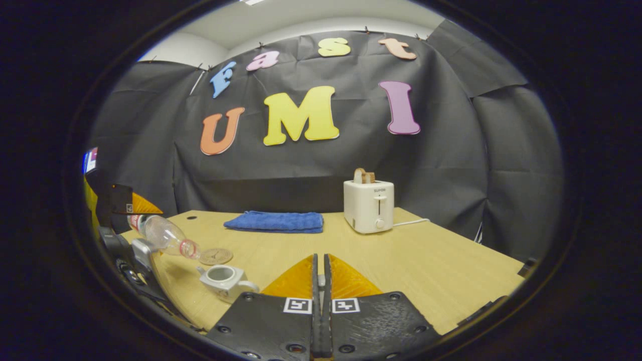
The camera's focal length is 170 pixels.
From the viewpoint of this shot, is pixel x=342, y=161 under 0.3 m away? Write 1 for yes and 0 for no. 0
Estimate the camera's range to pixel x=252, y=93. Roughly 0.71 m.
